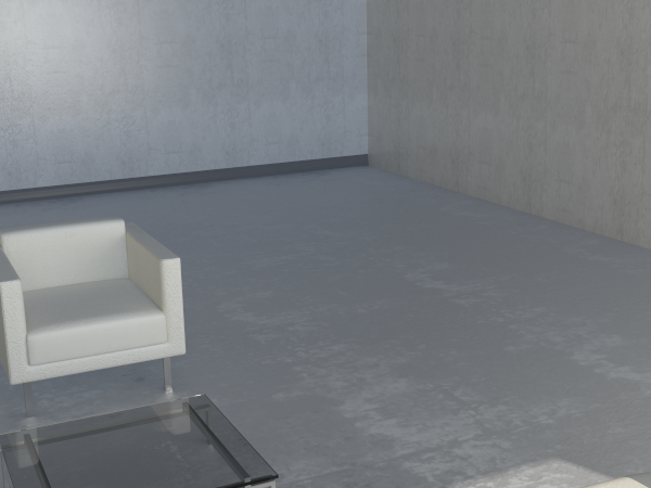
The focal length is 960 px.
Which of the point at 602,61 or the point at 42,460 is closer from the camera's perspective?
the point at 42,460

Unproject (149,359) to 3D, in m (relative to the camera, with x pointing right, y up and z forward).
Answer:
(-0.76, -0.50, 4.13)

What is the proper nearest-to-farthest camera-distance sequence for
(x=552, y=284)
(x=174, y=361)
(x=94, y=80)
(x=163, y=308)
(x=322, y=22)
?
(x=163, y=308) < (x=174, y=361) < (x=552, y=284) < (x=94, y=80) < (x=322, y=22)

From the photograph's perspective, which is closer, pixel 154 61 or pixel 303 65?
pixel 154 61

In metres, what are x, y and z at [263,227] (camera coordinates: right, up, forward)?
(-0.47, 0.13, 7.20)

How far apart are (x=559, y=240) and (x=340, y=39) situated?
365 cm

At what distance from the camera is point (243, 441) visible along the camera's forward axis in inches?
129

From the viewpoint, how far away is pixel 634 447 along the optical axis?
3.61 meters

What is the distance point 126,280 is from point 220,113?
4.61 meters

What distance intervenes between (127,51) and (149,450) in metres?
5.87

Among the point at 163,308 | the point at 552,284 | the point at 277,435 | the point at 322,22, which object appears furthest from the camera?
the point at 322,22

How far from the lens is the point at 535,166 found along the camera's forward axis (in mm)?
7307

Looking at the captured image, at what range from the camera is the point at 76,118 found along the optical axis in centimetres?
840

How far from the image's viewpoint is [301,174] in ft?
30.7

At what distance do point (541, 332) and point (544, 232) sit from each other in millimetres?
2119

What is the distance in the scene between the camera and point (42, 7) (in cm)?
807

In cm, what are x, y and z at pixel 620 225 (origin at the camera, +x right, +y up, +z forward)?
(199, 13, 656)

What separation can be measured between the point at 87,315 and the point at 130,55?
16.1ft

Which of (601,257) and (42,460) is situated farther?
(601,257)

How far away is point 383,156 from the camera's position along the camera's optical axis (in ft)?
31.0

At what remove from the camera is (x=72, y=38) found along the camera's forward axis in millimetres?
8234

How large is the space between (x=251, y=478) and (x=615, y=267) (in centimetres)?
359

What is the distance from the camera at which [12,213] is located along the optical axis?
790cm
